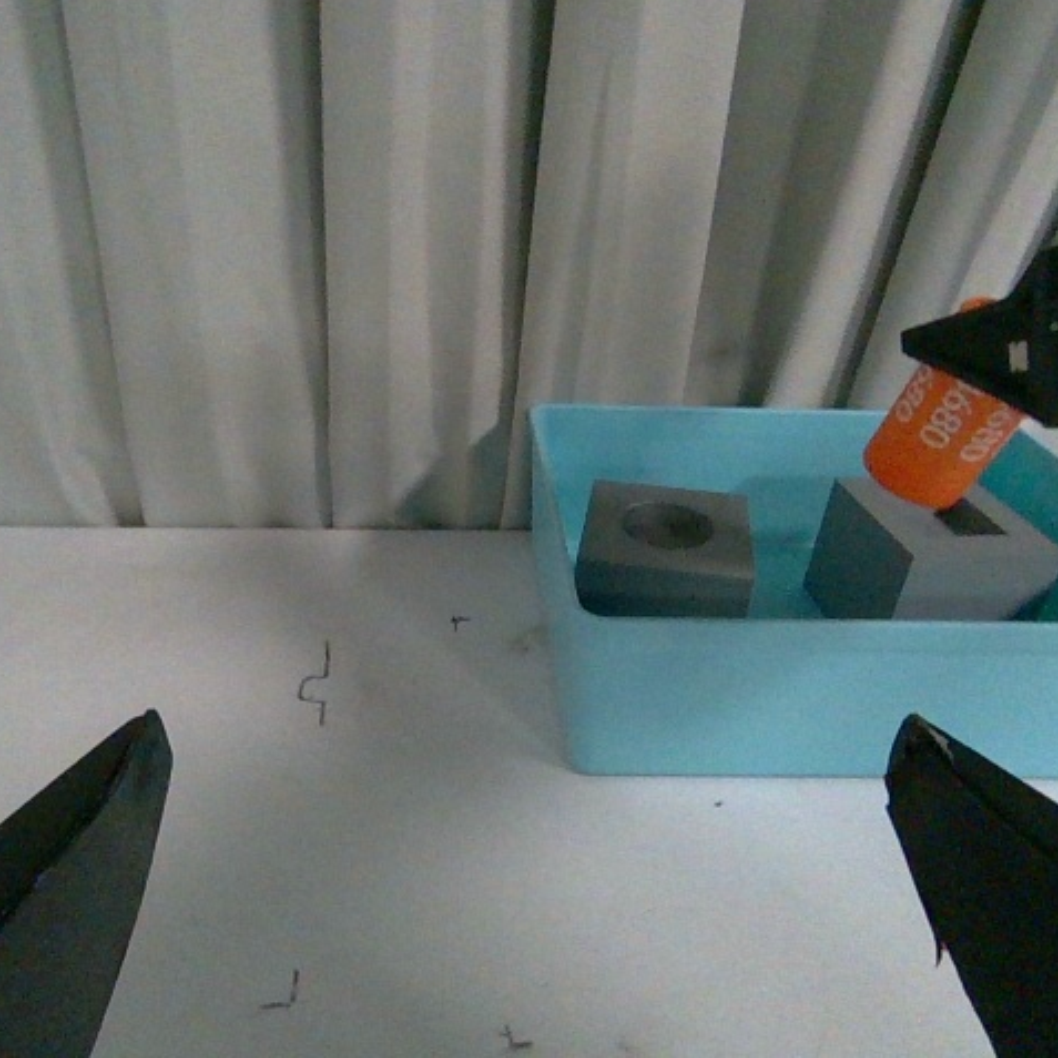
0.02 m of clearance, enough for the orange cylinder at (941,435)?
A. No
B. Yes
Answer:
A
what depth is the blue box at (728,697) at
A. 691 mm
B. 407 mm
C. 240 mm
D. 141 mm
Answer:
B
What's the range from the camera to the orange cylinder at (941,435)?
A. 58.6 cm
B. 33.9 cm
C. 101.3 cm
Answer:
B
